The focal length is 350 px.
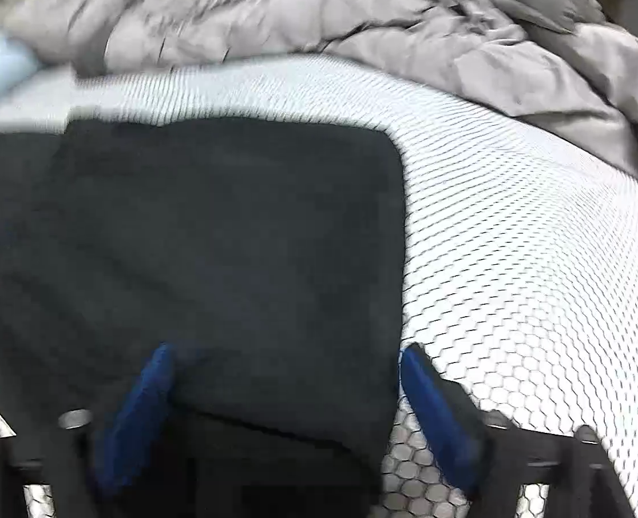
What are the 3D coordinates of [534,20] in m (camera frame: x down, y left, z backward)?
(-0.388, -0.372, -0.403)

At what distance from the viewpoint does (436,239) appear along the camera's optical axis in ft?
0.721

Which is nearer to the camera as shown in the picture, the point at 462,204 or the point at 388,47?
the point at 462,204

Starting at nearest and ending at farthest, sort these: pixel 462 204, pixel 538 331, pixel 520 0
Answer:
pixel 538 331
pixel 462 204
pixel 520 0

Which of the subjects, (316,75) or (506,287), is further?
(316,75)

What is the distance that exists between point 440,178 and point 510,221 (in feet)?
0.218

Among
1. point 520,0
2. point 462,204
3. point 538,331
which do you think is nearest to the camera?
point 538,331

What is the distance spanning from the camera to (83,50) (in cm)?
49.1

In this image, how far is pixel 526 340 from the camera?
17.1 centimetres

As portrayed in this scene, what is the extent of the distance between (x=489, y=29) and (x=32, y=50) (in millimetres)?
972

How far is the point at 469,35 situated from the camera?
439 mm

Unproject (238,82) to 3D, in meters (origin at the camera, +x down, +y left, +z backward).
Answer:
(-0.236, 0.102, -0.420)

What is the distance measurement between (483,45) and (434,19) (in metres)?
0.103

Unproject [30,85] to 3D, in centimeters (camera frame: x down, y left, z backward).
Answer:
(-38.6, 61.5, -50.6)

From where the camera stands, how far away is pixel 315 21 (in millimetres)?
511

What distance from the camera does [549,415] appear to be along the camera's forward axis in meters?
0.140

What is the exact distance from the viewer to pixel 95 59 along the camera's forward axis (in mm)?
486

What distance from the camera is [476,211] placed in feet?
0.805

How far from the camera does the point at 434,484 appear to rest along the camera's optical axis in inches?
4.91

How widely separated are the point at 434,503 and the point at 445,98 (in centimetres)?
45.3

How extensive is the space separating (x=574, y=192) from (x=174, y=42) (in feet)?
2.075

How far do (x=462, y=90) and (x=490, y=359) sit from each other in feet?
1.382
